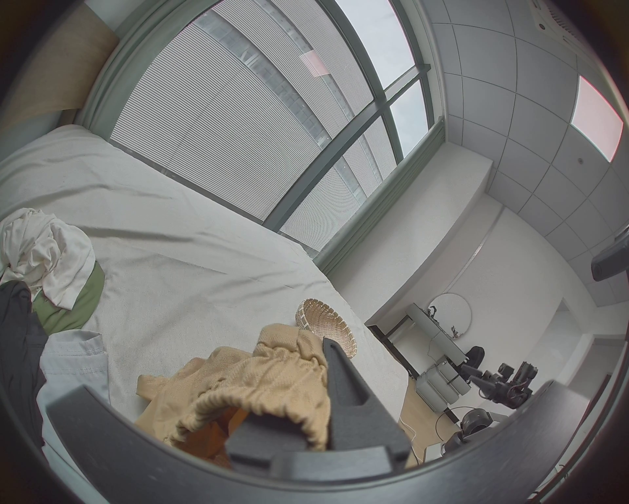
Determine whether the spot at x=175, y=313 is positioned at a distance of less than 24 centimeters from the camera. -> no
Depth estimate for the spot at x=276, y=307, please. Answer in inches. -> Roughly 23.7 inches.
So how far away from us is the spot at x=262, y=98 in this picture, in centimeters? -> Close to 85.0 centimeters.
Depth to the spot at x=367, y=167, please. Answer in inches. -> I'd estimate 64.2 inches.
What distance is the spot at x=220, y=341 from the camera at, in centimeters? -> 33.3 centimeters or so.
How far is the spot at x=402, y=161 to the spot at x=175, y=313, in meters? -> That's roughly 2.336 meters.
